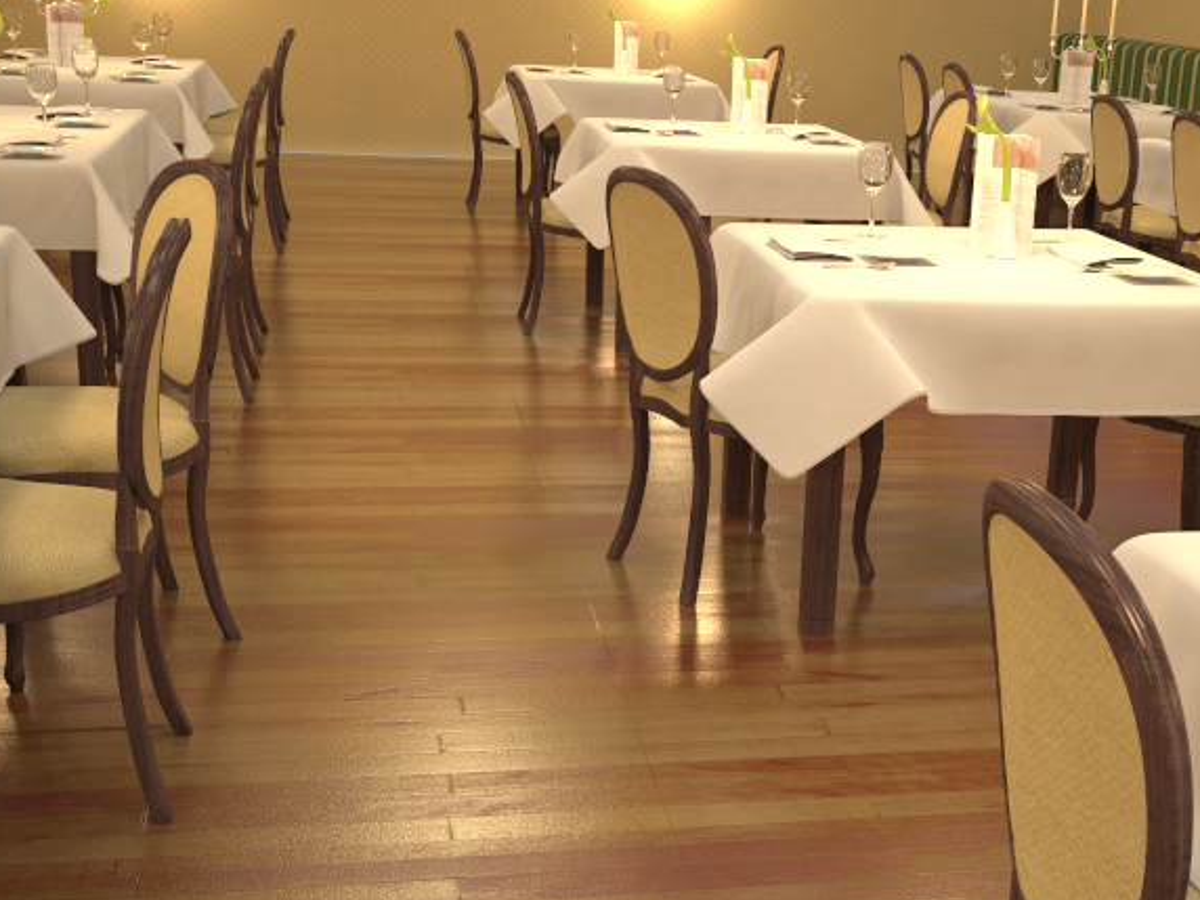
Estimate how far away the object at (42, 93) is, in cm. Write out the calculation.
Opposite edges: (34, 59), (46, 124)
Actual span ≈ 20.1 cm
Span in the image = √((46 − 34)² + (124 − 59)²) = 66 px
Focal length ≈ 1860 px
Distance = focal length × actual span / span in the image = 1860 × 20.1 / 66 = 566.5 cm
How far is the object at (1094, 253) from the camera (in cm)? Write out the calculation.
Opposite edges: (1047, 244), (1154, 257)
Actual span ≈ 26.0 cm
Span in the image = √((1154 − 1047)² + (257 − 244)²) = 108 px
Distance = focal length × actual span / span in the image = 1860 × 26.0 / 108 = 447.8 cm
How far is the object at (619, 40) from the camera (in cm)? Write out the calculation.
Opposite edges: (608, 6), (616, 74)
Actual span ≈ 37.6 cm
Span in the image = √((616 − 608)² + (74 − 6)²) = 68 px
Distance = focal length × actual span / span in the image = 1860 × 37.6 / 68 = 1028.5 cm
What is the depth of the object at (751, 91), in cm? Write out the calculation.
Opposite edges: (752, 58), (749, 135)
Actual span ≈ 29.9 cm
Span in the image = √((752 − 749)² + (135 − 58)²) = 77 px
Distance = focal length × actual span / span in the image = 1860 × 29.9 / 77 = 722.3 cm
